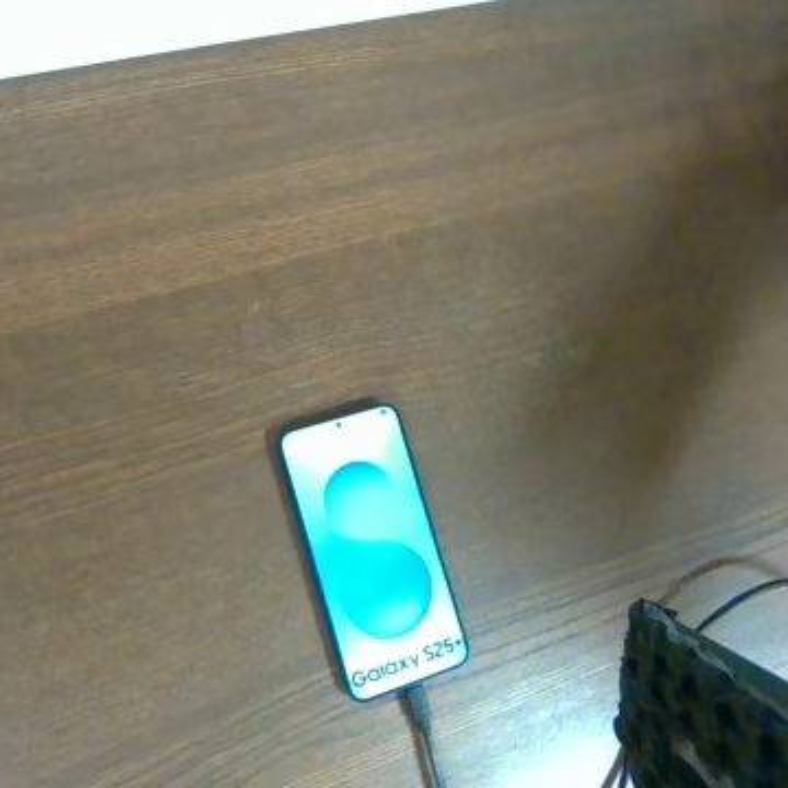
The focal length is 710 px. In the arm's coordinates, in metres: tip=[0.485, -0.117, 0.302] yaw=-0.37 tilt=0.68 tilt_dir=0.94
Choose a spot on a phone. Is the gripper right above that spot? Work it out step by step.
Phone: at (349, 460)
Going straight down, the gripper lands at: (180, 563)
Gap right in the image ~ 0.094 m
Gap up in the image ~ 0.059 m
Image right, in the arm's axes = (cos(yaw), sin(yaw)) = (cos(-0.37), sin(-0.37)) = (0.932, -0.362)
Image up, in the arm's axes = (-sin(yaw), cos(yaw)) = (0.362, 0.932)
Move = gap right * image right + gap up * image up = 0.094 * (0.932, -0.362) + 0.059 * (0.362, 0.932) = (0.109, 0.021) m
Target = tip + move = (0.485, -0.117) + (0.109, 0.021) = (0.594, -0.096) m
Distance to move = sqrt(0.109**2 + 0.021**2) = 0.111 m
Lined up (within 0.02 m)? 0.111 >= 0.02, so no
